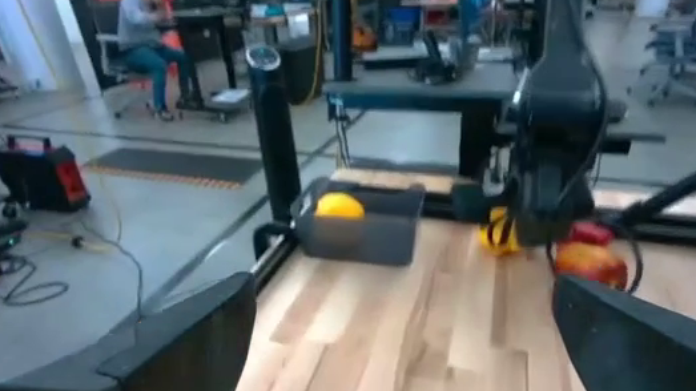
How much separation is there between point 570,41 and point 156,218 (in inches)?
101.41

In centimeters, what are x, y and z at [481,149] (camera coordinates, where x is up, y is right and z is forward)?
(11.1, 32.5, 104.1)

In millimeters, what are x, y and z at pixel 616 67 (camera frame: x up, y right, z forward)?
(1536, 3218, 5041)

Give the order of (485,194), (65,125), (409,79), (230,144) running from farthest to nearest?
(65,125)
(230,144)
(409,79)
(485,194)

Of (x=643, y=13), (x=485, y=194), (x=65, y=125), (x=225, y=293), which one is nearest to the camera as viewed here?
(x=225, y=293)

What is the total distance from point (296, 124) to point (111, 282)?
2481 mm

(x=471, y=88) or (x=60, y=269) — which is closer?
(x=471, y=88)

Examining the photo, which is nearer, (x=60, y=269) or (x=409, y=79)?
(x=409, y=79)

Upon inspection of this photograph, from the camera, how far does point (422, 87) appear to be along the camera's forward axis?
105.1 cm

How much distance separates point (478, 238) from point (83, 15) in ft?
18.781

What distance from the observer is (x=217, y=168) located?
128.31 inches

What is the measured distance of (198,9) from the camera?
422.8 centimetres

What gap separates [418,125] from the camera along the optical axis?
384.7 cm

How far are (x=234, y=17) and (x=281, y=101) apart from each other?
3453 millimetres

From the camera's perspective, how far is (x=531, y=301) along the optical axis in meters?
0.558

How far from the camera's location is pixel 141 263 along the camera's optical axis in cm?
219.4

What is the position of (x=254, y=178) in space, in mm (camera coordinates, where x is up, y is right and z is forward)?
(112, -646, 3053)

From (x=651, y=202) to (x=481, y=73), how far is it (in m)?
0.605

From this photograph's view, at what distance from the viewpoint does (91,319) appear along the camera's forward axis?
1.831 metres

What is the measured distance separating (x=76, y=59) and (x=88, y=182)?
287.9 centimetres

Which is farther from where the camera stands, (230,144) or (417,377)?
(230,144)

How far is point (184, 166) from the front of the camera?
3.319m

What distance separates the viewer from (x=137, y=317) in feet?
5.988
